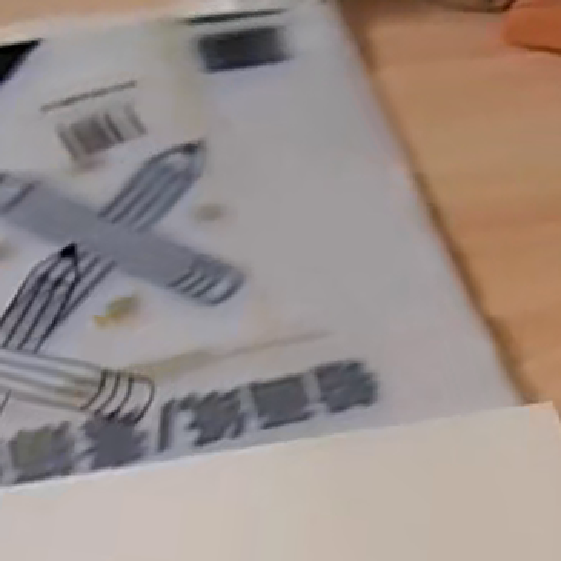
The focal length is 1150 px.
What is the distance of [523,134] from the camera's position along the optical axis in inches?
26.95

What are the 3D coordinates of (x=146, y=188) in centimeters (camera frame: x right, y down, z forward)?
(-7.2, -5.0, 63.2)

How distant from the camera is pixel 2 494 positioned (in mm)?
509

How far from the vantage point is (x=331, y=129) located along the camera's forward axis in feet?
2.158

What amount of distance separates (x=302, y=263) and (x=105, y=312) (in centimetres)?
10.2

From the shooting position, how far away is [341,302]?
0.583 meters

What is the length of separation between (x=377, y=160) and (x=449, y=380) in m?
0.151

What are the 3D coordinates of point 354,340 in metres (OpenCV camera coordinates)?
(0.036, 0.029, 0.567)

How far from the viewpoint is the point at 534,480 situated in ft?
1.683

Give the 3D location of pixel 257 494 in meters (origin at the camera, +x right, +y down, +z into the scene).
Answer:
(-0.010, 0.094, 0.514)

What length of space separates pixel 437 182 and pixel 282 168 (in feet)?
0.293

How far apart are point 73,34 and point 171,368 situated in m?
0.243

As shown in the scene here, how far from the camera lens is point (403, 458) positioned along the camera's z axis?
52.6 centimetres

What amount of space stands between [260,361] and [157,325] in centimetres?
5.5

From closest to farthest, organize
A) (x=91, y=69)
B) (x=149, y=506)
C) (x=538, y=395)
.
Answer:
(x=149, y=506) → (x=538, y=395) → (x=91, y=69)

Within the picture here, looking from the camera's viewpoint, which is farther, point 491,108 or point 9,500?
point 491,108

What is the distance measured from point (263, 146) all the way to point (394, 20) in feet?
0.514

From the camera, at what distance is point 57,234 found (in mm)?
609

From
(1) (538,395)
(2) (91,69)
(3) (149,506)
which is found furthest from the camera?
(2) (91,69)

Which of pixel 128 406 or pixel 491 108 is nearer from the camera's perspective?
pixel 128 406

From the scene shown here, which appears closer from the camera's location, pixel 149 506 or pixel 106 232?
pixel 149 506

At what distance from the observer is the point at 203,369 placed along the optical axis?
0.556 metres

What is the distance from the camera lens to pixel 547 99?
2.304ft
